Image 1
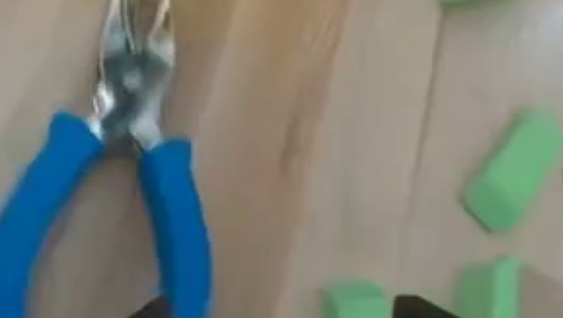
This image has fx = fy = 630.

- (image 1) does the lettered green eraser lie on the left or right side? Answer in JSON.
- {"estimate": "right"}
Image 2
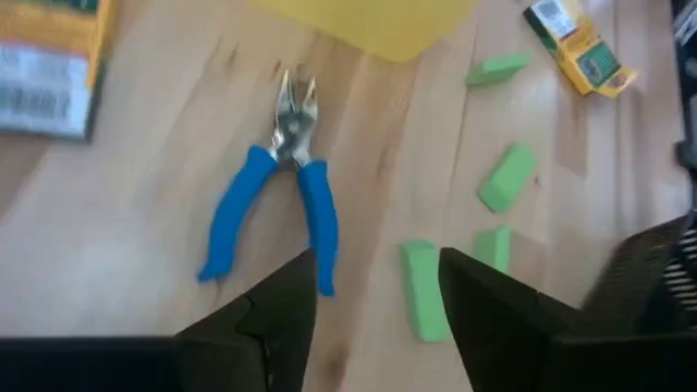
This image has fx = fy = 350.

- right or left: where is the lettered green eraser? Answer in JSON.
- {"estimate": "right"}
